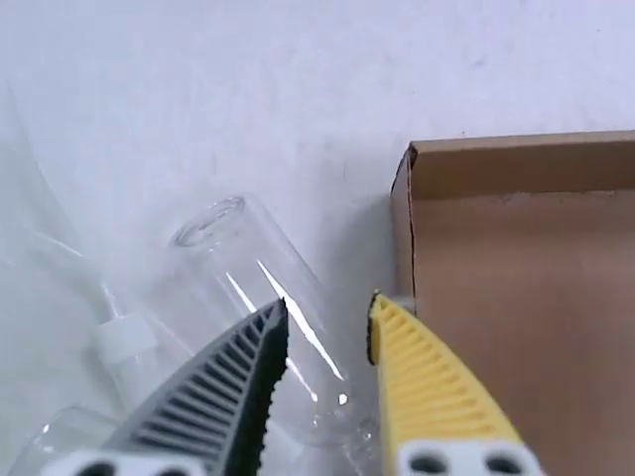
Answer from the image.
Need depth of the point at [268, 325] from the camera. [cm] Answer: 11.6 cm.
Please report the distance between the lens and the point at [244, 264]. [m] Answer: 0.214 m.
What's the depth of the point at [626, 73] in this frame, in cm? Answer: 23.8 cm.
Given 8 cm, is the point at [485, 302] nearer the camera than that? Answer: No.
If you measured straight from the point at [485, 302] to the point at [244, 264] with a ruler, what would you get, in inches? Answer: 4.4 in.
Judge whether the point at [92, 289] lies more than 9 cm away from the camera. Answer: Yes.
